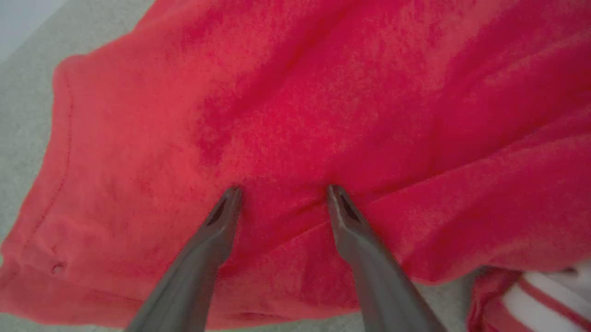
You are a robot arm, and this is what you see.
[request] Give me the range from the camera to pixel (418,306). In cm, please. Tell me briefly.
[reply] Relative to the camera, pixel (418,306) sits at a depth of 5 centimetres.
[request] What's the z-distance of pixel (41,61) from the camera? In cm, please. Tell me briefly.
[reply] In this image, the depth of pixel (41,61) is roughly 14 centimetres.
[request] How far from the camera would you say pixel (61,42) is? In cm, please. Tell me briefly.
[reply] The distance between the lens and pixel (61,42) is 14 centimetres.
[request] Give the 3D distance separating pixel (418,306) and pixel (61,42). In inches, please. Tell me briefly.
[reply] Going straight from pixel (418,306) to pixel (61,42) covers 9 inches.
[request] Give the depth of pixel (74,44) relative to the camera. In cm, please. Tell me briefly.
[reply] From where the picture was taken, pixel (74,44) is about 13 centimetres away.
